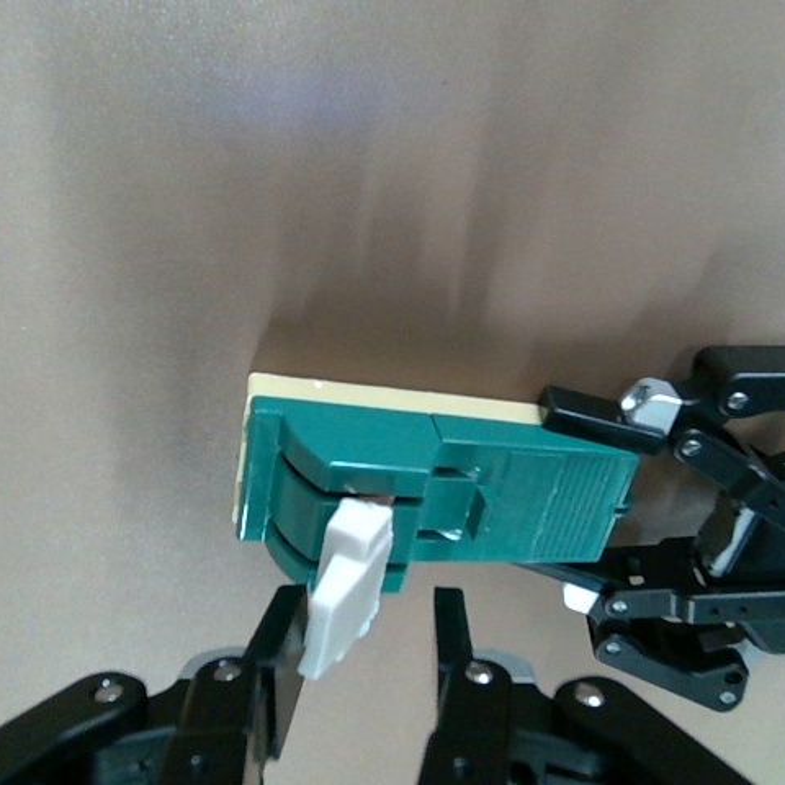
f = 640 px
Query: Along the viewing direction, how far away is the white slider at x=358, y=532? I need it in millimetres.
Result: Approximately 149 millimetres
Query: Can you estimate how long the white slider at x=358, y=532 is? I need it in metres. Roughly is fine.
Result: Approximately 0.04 metres
